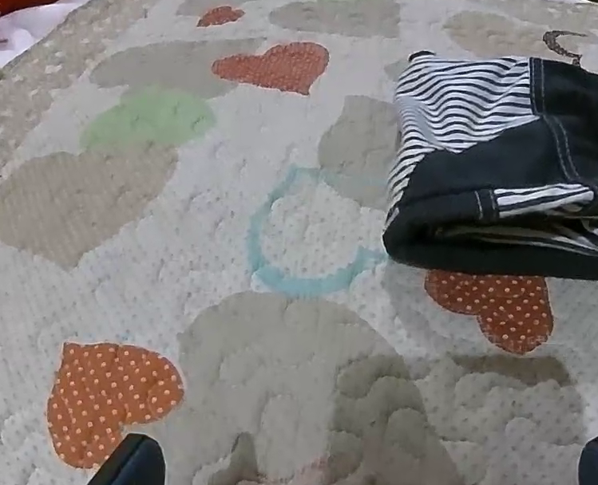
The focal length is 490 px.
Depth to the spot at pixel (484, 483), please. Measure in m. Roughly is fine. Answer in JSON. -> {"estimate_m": 0.15}
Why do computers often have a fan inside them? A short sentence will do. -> The fan moves air through the computer to keep its parts from overheating.
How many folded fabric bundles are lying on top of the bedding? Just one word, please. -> One
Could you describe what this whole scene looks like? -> A pale quilted bedspread with a pattern of hearts and other shapes in orange, beige, green and blue fills most of the view. A folded dark and striped piece of fabric lies on it at the right. Two dark tips, probably the gripper's, poke in at the bottom corners.
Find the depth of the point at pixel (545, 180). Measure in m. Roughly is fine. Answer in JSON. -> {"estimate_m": 0.18}
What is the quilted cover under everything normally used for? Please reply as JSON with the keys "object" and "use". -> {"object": "quilted cover", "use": "covering a bed and keeping people warm"}
